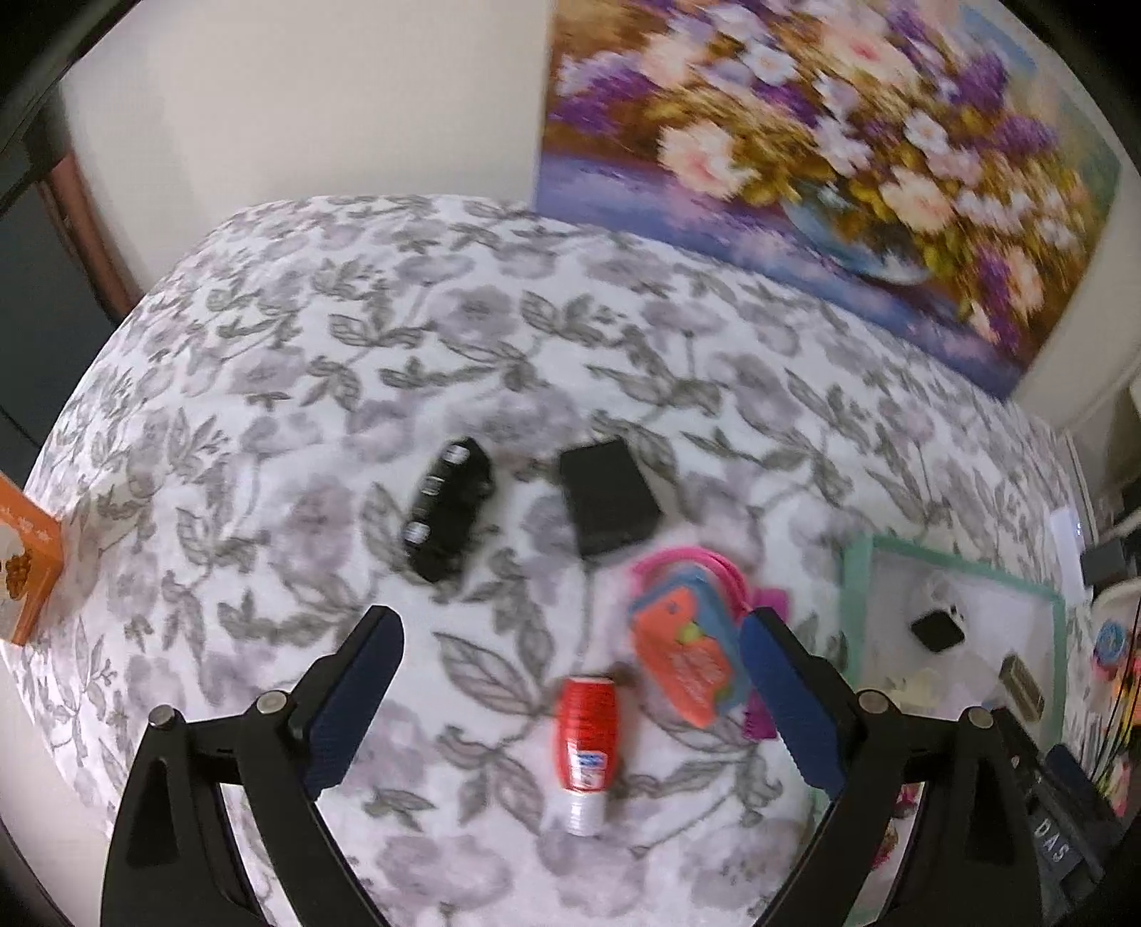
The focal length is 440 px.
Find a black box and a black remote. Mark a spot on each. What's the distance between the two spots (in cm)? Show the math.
Black box: at (607, 503), depth ~ 20.8 cm
Black remote: at (450, 510), depth ~ 20.5 cm
Difference in the image plane ~ 7.5 cm
Depth difference = 20.8 - 20.5 = 0.3 cm
Straight-line distance = sqrt(difference in the image plane**2 + depth difference**2) = sqrt(7.5**2 + 0.3**2) = 7.5 cm
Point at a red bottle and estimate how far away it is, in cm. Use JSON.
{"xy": [587, 742], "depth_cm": 16.6}
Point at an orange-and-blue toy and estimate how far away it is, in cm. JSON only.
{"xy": [685, 660], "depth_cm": 16.8}
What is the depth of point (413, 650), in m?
0.196
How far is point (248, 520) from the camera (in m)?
0.216
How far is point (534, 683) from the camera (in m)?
0.193
